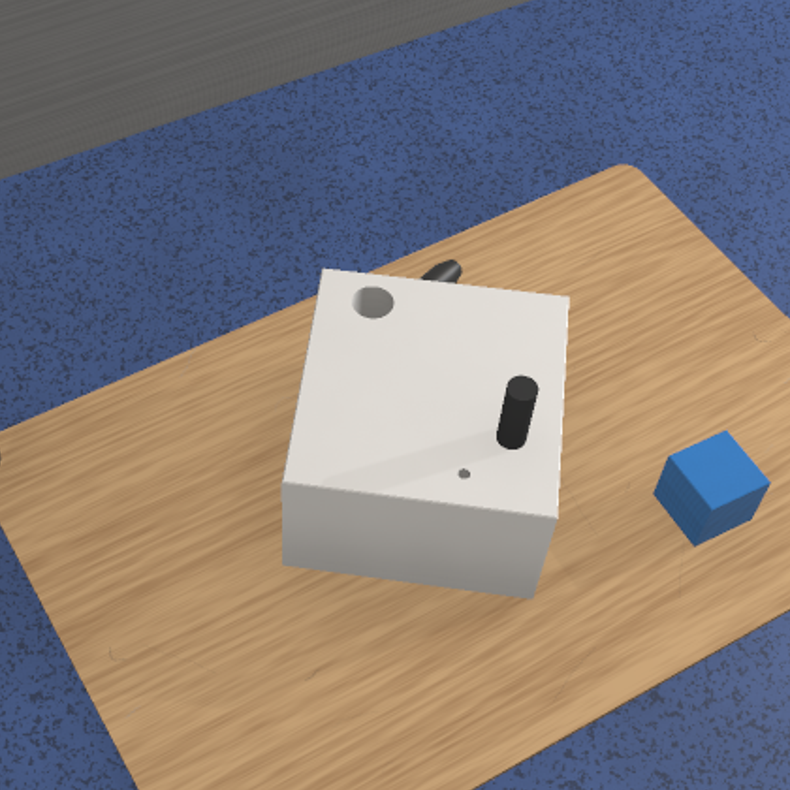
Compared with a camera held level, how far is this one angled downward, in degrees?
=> 53°
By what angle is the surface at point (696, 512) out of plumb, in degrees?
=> 0°
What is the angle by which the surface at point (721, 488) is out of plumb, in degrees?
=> 90°
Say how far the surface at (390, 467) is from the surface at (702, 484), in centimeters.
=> 11.7 cm
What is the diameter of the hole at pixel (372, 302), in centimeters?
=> 1.5 cm
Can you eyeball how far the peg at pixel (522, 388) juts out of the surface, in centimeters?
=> 2.7 cm
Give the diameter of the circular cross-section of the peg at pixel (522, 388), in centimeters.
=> 1.0 cm
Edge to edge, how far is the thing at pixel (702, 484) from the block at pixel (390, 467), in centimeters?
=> 4.2 cm
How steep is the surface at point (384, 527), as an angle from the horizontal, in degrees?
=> 90°
